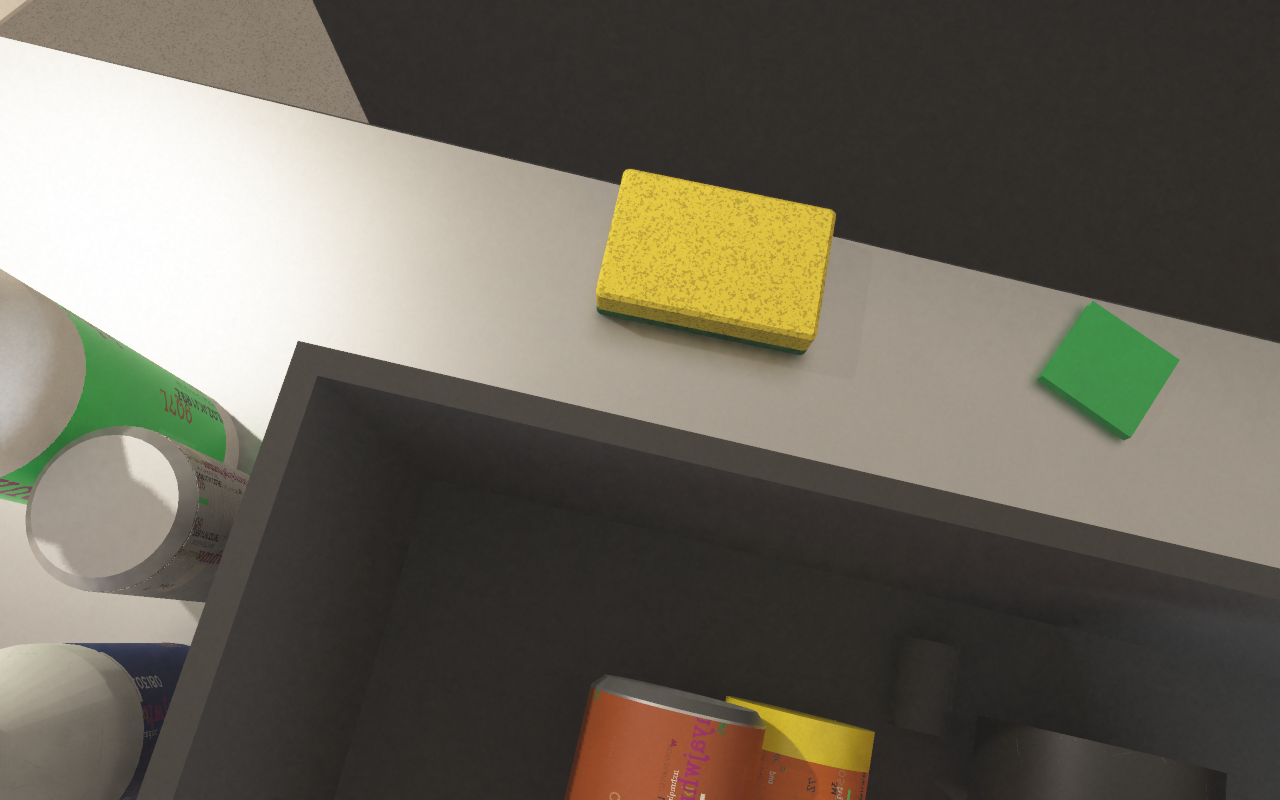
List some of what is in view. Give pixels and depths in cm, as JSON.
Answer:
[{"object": "can", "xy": [133, 515], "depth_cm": 27.9}, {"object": "sponge", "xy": [716, 262], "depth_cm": 42.6}]

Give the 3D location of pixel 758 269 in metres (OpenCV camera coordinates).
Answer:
(0.056, -0.062, 0.426)

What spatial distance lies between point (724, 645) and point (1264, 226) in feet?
2.400

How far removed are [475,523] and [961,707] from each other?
0.768ft

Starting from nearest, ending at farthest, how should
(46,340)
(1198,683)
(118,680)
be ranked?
(46,340), (118,680), (1198,683)

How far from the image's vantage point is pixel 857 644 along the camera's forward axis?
1.326ft

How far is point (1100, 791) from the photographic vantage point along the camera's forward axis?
0.312m

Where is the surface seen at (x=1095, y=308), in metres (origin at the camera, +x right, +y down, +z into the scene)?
(0.228, -0.046, 0.448)

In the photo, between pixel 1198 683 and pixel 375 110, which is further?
pixel 375 110

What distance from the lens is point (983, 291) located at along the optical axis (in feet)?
1.493

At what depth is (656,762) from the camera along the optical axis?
0.971 feet

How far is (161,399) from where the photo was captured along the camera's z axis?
34.8 centimetres

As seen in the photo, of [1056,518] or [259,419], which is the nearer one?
[1056,518]

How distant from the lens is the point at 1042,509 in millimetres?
427

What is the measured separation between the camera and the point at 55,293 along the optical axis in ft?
1.434

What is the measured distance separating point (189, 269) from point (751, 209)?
0.279m

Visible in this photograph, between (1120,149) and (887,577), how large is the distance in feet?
1.871

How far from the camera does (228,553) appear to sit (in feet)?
0.794
